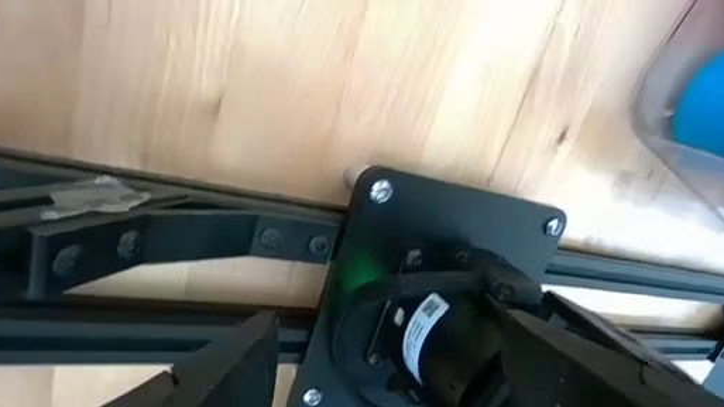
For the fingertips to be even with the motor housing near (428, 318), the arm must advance 6.9cm.
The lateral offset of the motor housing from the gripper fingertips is 2.0cm right.
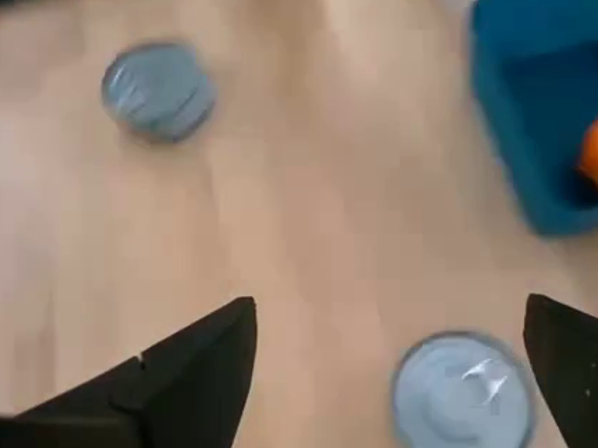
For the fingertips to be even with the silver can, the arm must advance 12.9cm.
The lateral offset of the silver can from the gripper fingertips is 5.8cm right.
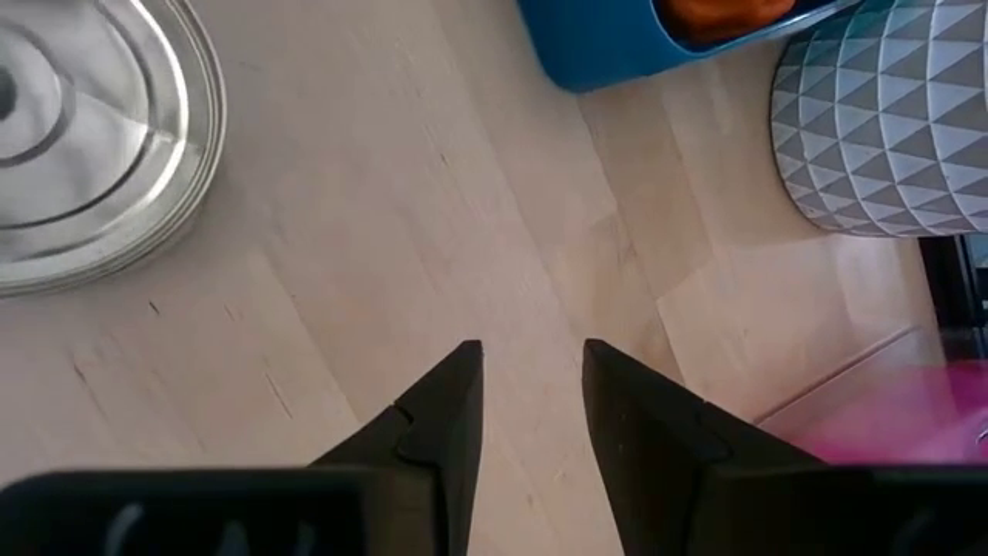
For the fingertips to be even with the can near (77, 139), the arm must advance 4.6cm.
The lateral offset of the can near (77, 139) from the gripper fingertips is 12.6cm left.
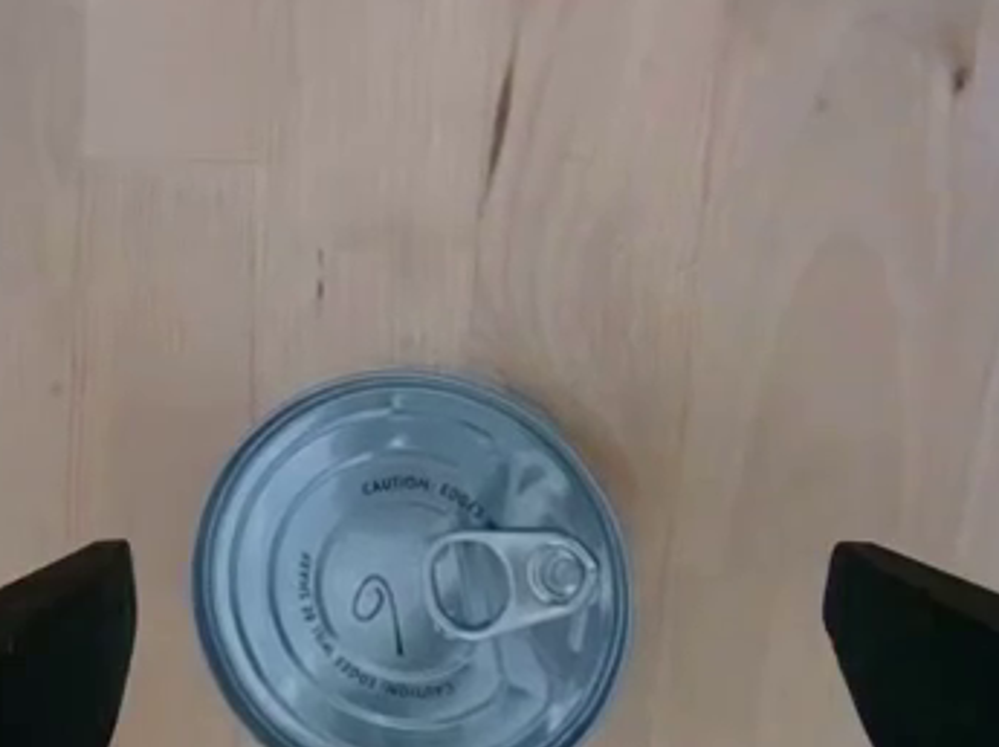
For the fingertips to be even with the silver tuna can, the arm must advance 5.5cm.
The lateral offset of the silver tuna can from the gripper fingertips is 0.5cm left.
